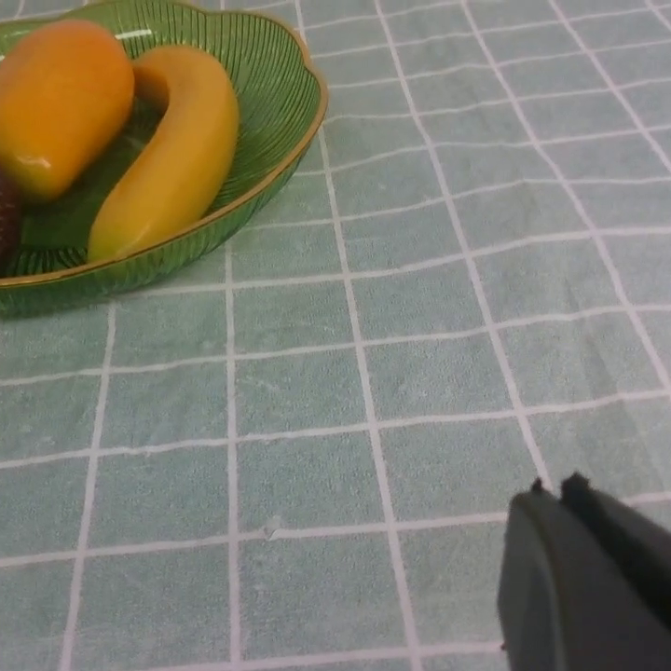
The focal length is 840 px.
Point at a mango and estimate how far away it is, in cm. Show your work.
Location: (51, 105)
Endpoints: (5, 56), (104, 150)
Size in pixels = sqrt((104 - 5)^2 + (150 - 56)^2) = 137 px
Actual size ≈ 6.2 cm
Distance from the camera = focal length * actual size / size in pixels = 840 * 6.2 / 137 = 38.0 cm
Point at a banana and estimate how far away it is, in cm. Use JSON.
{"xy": [159, 198], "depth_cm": 33.2}
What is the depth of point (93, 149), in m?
0.396
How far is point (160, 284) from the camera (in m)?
0.350
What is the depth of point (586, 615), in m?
0.084
